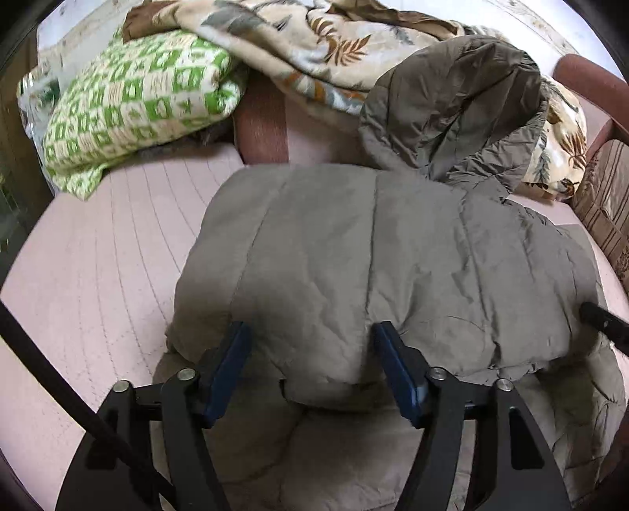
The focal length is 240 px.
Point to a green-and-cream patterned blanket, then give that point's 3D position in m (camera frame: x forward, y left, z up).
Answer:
(134, 102), at (0.212, 0.251, 0.226)

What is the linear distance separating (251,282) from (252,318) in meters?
0.020

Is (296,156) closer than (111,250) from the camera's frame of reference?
No

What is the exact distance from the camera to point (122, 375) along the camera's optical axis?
0.465ft

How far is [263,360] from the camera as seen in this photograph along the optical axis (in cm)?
11.5

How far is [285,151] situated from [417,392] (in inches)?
15.27

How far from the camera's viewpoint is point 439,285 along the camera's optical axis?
123 mm

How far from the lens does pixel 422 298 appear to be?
0.119 metres

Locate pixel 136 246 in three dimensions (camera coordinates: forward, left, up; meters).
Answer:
(0.235, 0.213, 0.020)

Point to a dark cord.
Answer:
[51, 374]

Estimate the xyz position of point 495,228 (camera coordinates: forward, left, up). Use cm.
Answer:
(15.0, -14.4, 2.8)

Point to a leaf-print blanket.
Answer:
(315, 43)

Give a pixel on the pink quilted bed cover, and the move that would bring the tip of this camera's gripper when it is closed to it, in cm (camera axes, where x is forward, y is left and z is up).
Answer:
[110, 252], offset (9.7, 25.6, 4.9)

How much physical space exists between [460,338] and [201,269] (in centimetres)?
15.8

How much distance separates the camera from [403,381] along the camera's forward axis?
7.0 centimetres

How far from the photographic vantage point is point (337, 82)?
26.5 cm

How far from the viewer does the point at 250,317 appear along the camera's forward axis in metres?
0.119

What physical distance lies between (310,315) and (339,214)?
0.072m

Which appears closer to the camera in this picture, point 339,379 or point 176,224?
point 339,379

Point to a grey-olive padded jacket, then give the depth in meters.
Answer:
(374, 252), 0.135 meters

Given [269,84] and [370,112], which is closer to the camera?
[370,112]

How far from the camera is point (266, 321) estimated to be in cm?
11.7
